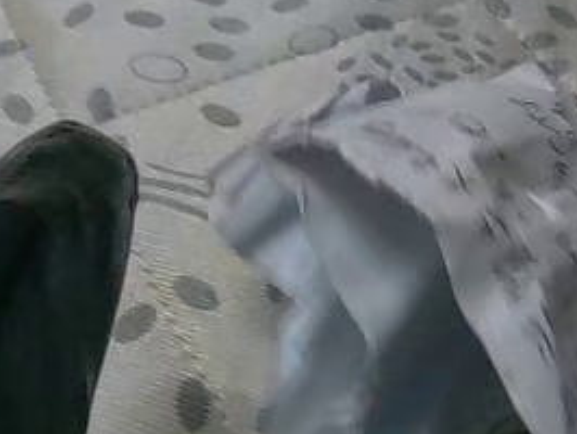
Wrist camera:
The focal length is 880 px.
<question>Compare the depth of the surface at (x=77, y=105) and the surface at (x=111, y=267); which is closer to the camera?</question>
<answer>surface at (x=111, y=267)</answer>
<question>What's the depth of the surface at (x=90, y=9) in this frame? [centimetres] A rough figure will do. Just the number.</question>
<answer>19</answer>
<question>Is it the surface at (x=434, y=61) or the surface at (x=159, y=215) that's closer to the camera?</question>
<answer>surface at (x=159, y=215)</answer>
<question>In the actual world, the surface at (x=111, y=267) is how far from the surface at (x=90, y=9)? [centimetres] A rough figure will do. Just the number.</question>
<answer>11</answer>
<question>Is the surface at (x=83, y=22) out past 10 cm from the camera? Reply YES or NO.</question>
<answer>YES.</answer>
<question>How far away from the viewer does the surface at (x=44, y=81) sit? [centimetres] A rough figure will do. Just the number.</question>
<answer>18</answer>
